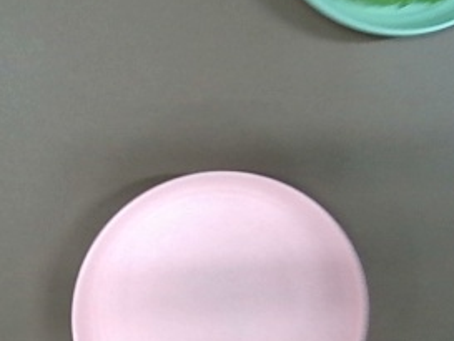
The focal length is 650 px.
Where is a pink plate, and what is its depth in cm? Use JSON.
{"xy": [220, 308], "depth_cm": 45.3}
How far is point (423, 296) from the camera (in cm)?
47.3
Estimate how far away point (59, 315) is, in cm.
44.7
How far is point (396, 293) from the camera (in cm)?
47.0
